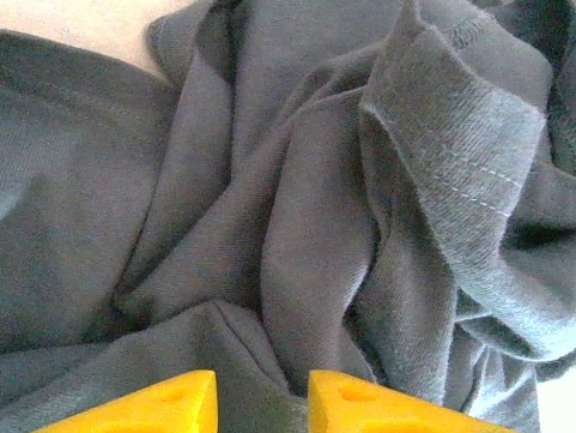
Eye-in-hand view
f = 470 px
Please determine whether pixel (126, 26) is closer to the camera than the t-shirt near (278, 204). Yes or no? no
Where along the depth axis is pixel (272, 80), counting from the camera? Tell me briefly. Pixel (272, 80) sits about 6.0 in away.
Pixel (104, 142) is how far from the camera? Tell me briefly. That's 5.2 in.
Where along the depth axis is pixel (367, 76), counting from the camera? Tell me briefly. I'd estimate 5.3 in.
